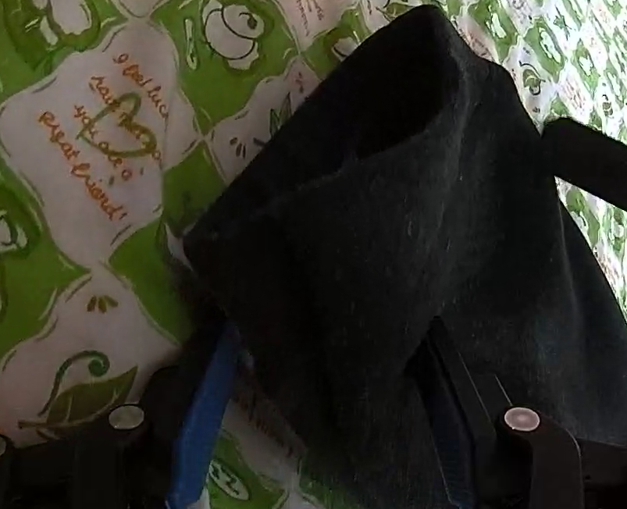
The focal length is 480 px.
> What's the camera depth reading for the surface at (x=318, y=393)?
10 centimeters
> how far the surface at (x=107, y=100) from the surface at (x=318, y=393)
8 centimeters
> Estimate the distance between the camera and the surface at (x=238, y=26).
13 centimeters
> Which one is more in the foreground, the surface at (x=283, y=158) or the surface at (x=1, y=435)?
the surface at (x=1, y=435)
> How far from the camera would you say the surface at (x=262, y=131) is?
13 centimeters
